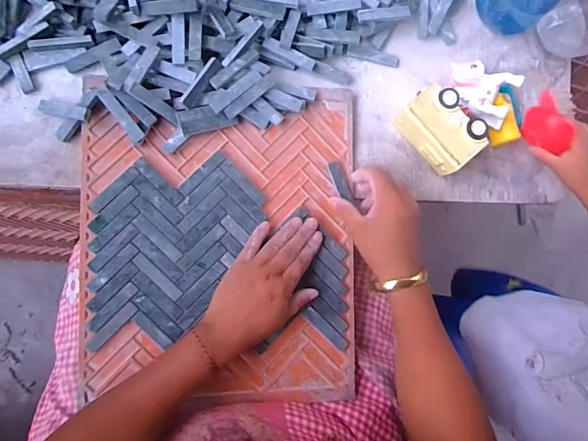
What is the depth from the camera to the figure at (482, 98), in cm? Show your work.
Edges: (450, 82), (508, 110)
Actual span across the view ≈ 8.0 cm
Apparent span = √((508 - 450)² + (110 - 82)²) = 64 px
Focal length ≈ 410 px
Distance from the camera = focal length × actual span / apparent span = 410 × 8.0 / 64 = 51.2 cm
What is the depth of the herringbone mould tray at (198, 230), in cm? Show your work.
Edges: (320, 90), (320, 400)
Actual span across the view ≈ 35.2 cm
Apparent span = 400 - 90 = 310 px
Distance from the camera = focal length × actual span / apparent span = 410 × 35.2 / 310 = 46.6 cm
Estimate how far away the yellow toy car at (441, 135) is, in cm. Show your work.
Edges: (414, 97), (471, 159)
Actual span across the view ≈ 10.2 cm
Apparent span = √((471 - 414)² + (159 - 97)²) = 84 px
Distance from the camera = focal length × actual span / apparent span = 410 × 10.2 / 84 = 49.8 cm
